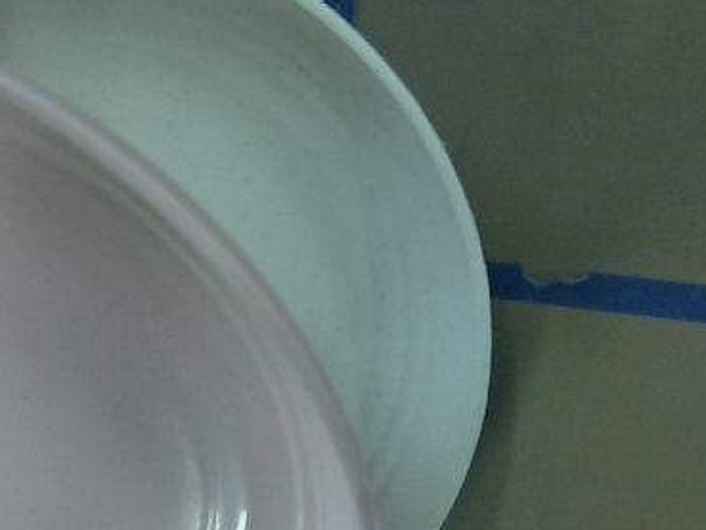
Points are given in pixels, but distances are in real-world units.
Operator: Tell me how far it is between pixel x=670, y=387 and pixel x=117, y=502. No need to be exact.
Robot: 0.15 meters
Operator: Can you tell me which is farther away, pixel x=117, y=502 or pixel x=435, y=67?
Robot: pixel x=435, y=67
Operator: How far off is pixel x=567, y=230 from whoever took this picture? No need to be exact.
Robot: 0.24 meters
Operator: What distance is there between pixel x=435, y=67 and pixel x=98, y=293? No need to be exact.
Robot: 0.11 meters
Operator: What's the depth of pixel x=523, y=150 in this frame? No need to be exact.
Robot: 0.24 meters
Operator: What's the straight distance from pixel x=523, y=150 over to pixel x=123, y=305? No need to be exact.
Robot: 0.11 meters
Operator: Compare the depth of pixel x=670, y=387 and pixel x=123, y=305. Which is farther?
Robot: pixel x=670, y=387
